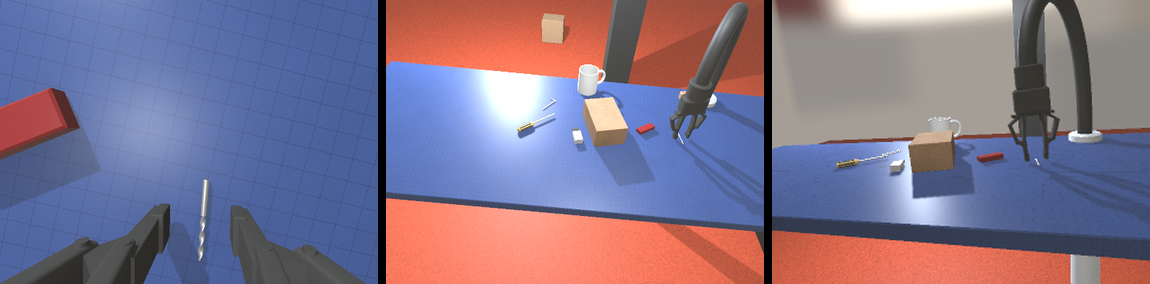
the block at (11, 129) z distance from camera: 0.11 m.
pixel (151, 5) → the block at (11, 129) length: 0.10 m.
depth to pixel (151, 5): 0.12 m.
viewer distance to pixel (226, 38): 0.12 m.
